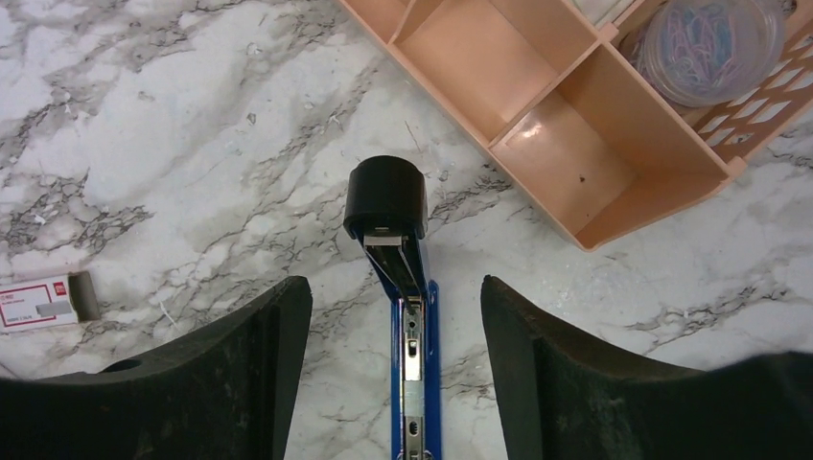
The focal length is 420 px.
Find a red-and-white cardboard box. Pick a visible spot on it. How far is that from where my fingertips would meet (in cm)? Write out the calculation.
Where the fingertips would meet: at (394, 285), depth ≈ 14.9 cm
Red-and-white cardboard box: at (46, 302), depth ≈ 30.0 cm
Forward = object depth − fingertip depth = 30.0 − 14.9 = 15.1 cm
Right of the fingertips ≈ -25.9 cm
Down from the fingertips ≈ 3.2 cm
Distance = √(forward² + right² + down²) = √(15.1² + (-25.9)² + 3.2²) = 30.2 cm
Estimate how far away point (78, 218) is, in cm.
30.6
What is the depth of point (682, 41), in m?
0.21
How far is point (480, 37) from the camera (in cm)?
23.9
